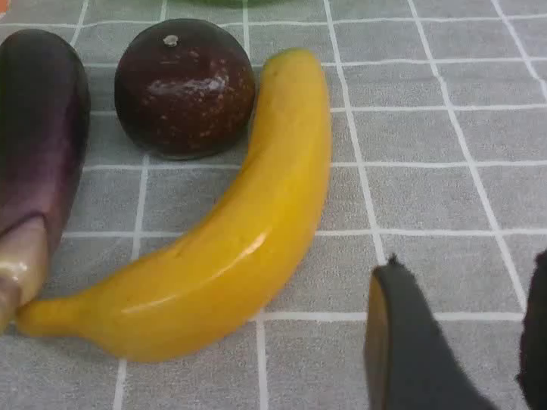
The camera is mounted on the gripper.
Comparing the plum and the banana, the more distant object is the plum.
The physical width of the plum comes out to 6.5 cm.
